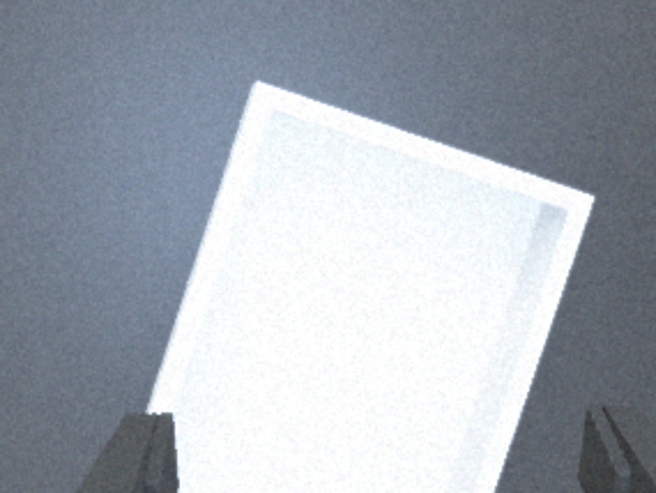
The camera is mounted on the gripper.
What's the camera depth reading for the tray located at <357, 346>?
271 mm

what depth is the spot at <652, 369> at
287 mm

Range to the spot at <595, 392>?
286 mm

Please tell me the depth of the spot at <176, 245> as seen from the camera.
264 mm

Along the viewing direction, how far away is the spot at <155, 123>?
259 mm

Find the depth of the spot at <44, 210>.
258 mm

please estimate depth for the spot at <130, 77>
256 mm

